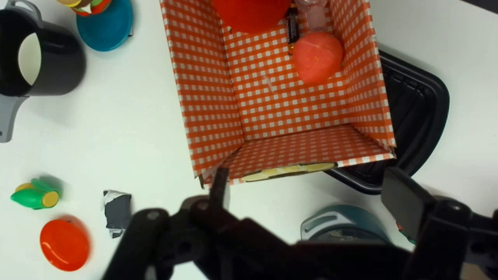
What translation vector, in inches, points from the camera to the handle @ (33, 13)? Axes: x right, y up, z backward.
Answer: (-11.6, 6.9, -15.4)
